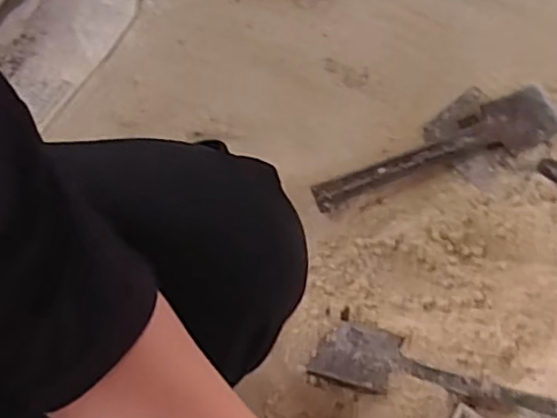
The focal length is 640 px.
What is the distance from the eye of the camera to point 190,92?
2.657 feet

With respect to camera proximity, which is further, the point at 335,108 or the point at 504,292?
the point at 335,108

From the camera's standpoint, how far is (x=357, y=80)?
2.692 feet

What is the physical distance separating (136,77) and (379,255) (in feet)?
1.25

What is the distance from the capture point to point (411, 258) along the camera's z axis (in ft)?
2.44

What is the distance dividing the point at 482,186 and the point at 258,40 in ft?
1.13

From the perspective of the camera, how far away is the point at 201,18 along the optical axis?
0.85m

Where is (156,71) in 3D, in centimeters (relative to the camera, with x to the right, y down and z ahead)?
(-15.3, -17.4, 81.6)

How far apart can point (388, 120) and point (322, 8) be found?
0.18 m

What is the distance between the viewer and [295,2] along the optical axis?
85.3 cm

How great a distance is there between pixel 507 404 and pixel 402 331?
127 mm

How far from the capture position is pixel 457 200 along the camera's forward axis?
0.77 metres

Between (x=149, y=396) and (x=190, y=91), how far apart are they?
557mm

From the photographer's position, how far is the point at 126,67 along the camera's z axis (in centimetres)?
82.3

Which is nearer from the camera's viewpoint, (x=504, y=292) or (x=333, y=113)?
(x=504, y=292)

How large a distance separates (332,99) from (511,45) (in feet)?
0.85

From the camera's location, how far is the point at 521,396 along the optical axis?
62.5 cm

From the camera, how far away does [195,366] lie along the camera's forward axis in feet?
1.05

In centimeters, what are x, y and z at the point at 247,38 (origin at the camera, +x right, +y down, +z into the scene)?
(-3.9, -22.5, 84.0)

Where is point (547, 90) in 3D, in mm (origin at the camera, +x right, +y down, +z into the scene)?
(354, -157, 824)
